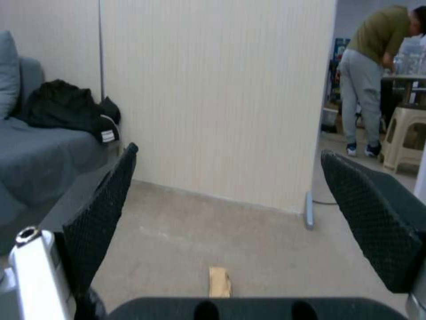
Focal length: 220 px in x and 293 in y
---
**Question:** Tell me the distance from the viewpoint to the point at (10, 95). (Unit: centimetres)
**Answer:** 119 centimeters.

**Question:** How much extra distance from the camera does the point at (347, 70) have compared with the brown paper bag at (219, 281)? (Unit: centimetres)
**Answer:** 180 centimeters.

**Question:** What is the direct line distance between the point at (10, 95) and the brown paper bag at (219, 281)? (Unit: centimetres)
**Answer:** 137 centimeters.

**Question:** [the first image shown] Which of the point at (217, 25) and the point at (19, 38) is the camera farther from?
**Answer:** The point at (19, 38).

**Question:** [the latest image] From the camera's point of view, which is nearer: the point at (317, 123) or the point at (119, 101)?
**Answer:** The point at (317, 123).

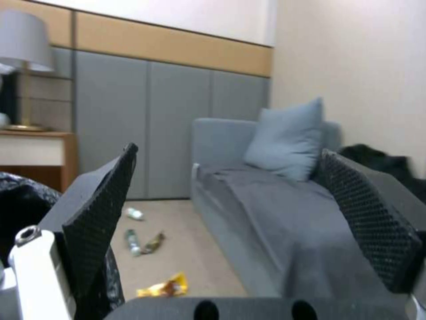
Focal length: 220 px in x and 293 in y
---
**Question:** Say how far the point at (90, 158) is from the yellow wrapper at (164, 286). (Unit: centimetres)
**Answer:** 123 centimeters.

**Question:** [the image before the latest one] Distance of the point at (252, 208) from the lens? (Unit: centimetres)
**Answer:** 125 centimeters.

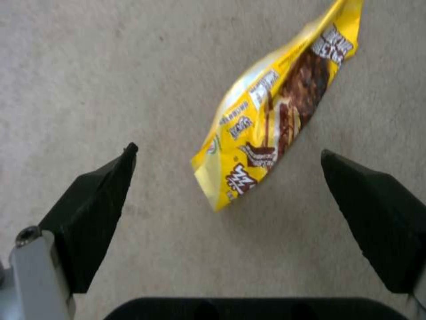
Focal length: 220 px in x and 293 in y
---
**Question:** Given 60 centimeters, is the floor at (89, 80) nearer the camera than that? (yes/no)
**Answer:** Yes.

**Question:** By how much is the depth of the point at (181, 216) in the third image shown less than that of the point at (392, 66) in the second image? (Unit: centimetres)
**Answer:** 84 centimeters.

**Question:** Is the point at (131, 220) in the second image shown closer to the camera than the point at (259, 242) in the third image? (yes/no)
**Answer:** No.

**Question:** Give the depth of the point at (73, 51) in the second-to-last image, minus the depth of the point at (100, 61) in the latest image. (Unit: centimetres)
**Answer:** 136 centimeters.

